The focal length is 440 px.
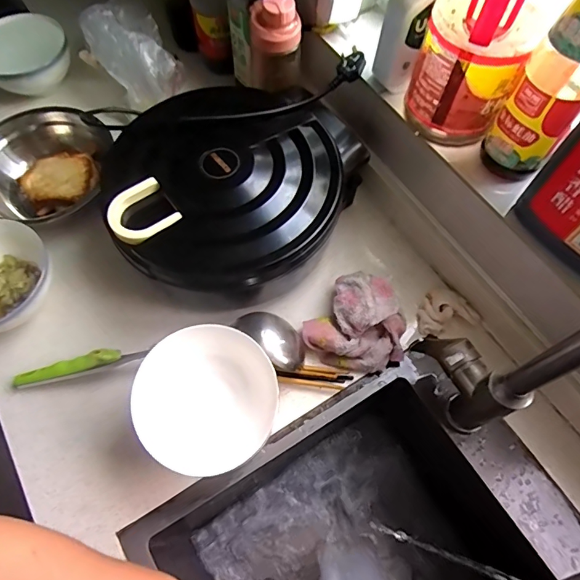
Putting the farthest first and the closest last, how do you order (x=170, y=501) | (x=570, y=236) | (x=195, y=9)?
(x=195, y=9) > (x=170, y=501) > (x=570, y=236)

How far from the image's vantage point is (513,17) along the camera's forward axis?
15.91 inches

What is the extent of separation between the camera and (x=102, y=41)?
0.662 m

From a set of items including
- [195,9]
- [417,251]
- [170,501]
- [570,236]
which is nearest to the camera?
[570,236]

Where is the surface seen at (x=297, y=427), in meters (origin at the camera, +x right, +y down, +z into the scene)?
(0.008, 0.163, 0.516)

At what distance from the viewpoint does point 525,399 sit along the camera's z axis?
40.6 cm

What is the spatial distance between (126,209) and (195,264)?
0.409 ft

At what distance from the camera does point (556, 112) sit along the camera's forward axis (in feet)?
1.388

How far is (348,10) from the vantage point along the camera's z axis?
0.579 metres

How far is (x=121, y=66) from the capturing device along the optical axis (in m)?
0.686

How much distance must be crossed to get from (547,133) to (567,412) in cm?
31.9

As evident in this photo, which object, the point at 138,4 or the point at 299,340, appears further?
the point at 138,4

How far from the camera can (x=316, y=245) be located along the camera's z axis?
1.648 ft

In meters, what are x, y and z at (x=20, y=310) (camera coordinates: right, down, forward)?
(-0.332, 0.025, 0.527)

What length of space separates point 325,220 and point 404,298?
0.173 metres

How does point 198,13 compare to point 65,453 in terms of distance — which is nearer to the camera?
point 65,453

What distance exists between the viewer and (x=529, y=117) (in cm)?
43.2

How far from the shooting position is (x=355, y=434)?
648 millimetres

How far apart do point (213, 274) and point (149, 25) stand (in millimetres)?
452

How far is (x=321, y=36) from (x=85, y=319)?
1.638ft

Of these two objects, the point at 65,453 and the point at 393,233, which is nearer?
the point at 65,453

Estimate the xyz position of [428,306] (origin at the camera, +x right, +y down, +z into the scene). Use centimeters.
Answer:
(17.7, 2.1, 56.7)

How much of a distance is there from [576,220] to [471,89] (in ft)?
0.535
